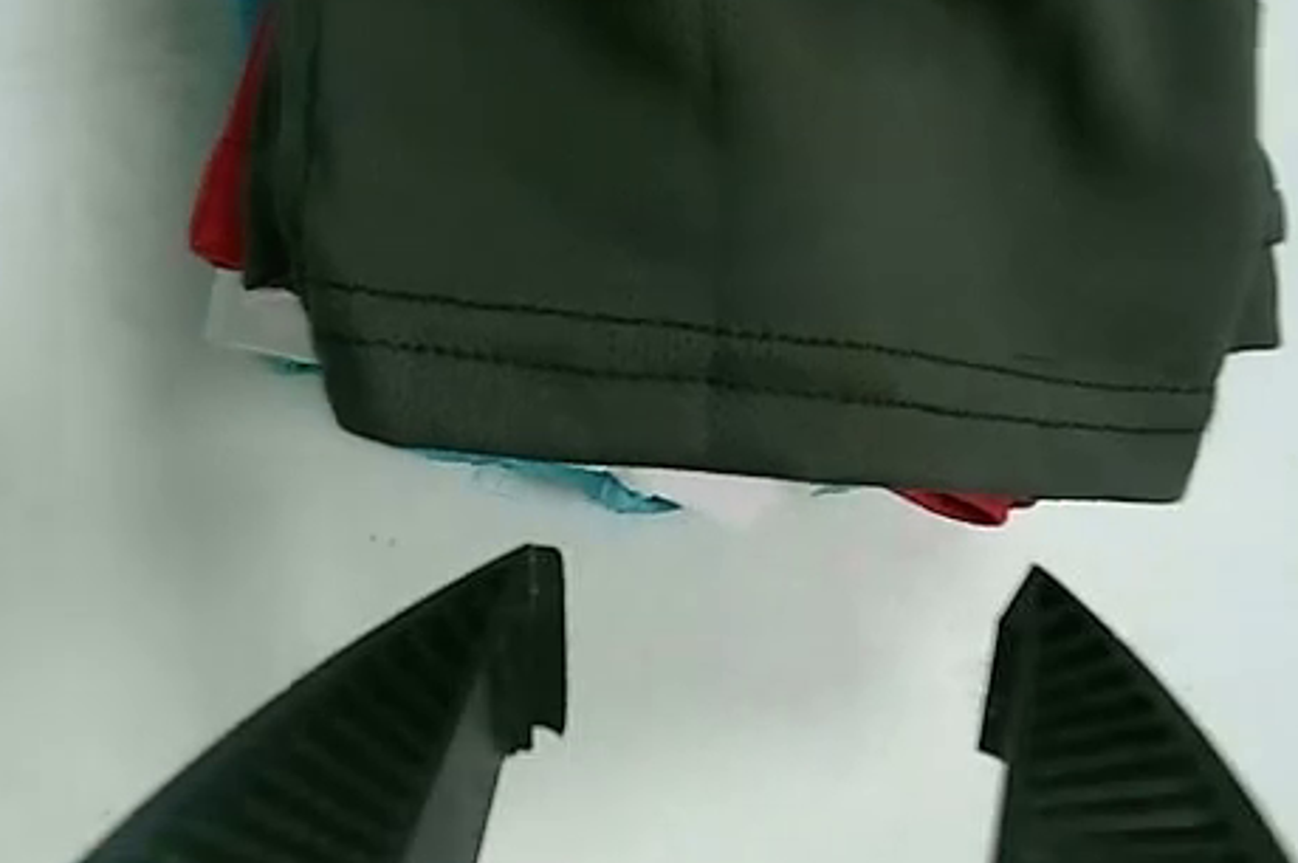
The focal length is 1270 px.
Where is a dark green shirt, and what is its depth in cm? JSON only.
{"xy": [777, 43], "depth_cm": 15.6}
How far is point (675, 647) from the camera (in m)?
0.242
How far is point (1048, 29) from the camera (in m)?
0.181
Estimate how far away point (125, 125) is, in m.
0.227
